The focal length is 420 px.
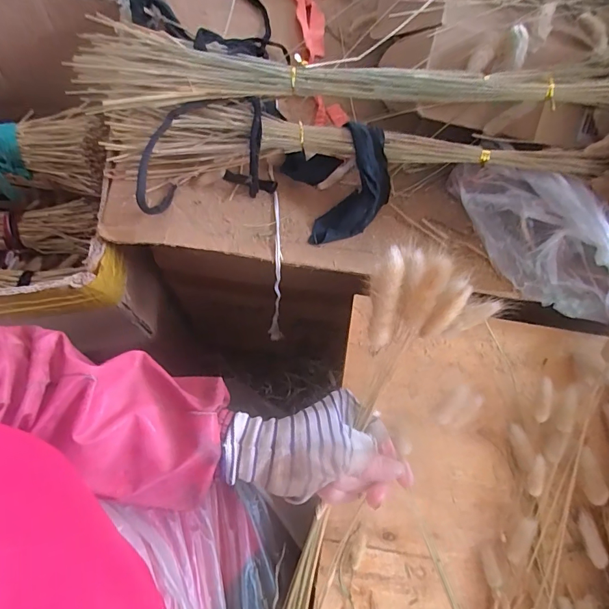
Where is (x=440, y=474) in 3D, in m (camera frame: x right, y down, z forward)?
(0.121, 0.153, 0.374)

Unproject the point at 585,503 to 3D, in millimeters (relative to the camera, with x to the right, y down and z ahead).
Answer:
(237, 169, 358)

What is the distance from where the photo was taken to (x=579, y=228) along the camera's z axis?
36.0 centimetres

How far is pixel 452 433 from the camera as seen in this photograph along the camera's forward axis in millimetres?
388

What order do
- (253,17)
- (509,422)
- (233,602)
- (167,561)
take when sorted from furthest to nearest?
(253,17) > (509,422) > (233,602) > (167,561)

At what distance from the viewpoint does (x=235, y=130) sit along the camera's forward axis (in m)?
0.377

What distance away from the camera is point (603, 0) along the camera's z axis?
15.41 inches

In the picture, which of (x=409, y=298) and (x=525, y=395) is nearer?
(x=409, y=298)

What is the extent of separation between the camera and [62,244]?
23.71 inches

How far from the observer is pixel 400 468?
1.023ft

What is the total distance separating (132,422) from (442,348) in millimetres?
286

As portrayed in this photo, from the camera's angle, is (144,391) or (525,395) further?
(525,395)

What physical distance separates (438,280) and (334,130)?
6.76 inches

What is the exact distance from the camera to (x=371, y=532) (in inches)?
13.90

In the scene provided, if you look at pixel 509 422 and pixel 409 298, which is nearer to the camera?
pixel 409 298

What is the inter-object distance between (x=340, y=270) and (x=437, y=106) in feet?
0.564

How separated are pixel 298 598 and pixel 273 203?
0.341m

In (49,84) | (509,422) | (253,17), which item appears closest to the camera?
(509,422)

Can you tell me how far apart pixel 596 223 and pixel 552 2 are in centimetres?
19.4

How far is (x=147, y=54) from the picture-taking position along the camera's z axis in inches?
14.12

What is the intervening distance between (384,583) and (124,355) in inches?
11.13

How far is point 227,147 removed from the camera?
1.267 feet

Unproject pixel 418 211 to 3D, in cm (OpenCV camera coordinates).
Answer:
(11.5, -9.4, 43.6)
